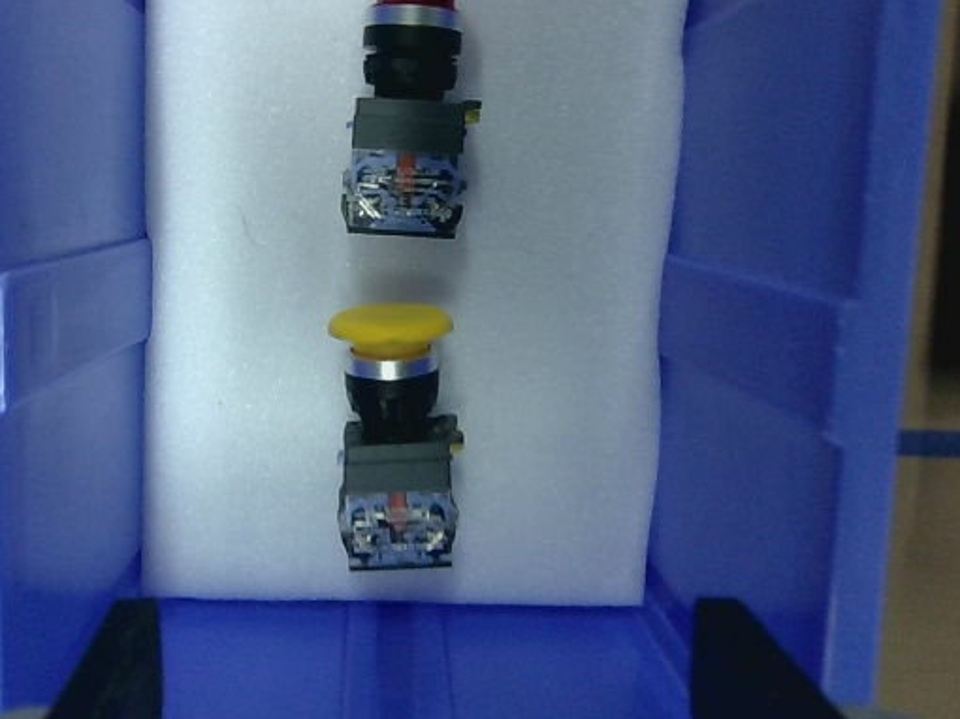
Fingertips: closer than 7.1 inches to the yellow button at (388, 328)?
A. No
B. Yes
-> B
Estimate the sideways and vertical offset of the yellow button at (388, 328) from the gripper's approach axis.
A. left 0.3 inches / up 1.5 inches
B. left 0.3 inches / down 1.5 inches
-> A
